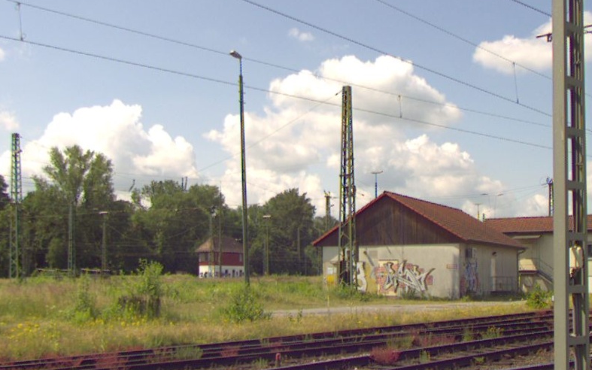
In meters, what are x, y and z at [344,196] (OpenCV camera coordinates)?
(2.94, 0.73, 45.04)

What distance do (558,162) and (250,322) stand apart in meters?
15.0

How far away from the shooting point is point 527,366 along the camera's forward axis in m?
12.5

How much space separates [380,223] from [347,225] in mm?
2223

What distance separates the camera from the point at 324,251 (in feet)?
160

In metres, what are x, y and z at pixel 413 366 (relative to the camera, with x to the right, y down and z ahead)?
(2.04, 3.04, 12.81)

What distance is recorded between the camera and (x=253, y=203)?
156 ft

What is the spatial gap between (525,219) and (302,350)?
1985 inches

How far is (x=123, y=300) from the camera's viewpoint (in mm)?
21612

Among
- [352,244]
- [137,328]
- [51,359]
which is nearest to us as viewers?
[51,359]

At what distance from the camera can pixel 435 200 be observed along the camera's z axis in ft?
178

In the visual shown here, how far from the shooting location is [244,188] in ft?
129

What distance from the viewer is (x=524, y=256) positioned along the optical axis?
61.5 metres

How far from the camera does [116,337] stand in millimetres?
16447

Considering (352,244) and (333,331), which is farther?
(352,244)

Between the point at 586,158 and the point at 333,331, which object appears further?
the point at 333,331

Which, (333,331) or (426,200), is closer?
(333,331)

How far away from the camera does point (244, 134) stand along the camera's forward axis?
3968 cm

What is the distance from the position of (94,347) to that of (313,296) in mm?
26746

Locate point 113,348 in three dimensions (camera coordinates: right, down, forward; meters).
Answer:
(-4.00, 3.45, 16.01)

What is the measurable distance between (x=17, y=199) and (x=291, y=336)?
45817mm

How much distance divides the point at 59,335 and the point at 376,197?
31.0m

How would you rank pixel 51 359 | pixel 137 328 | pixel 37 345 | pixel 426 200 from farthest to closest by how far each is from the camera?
pixel 426 200 → pixel 137 328 → pixel 37 345 → pixel 51 359
